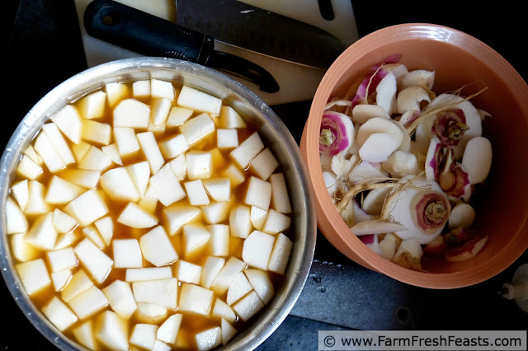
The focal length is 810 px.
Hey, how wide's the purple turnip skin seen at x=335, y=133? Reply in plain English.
About 0.041 m, judging by the image.

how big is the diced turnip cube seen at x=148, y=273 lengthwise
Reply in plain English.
Somewhere around 0.039 m.

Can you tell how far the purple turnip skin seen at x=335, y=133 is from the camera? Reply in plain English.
Maybe 0.750 m.

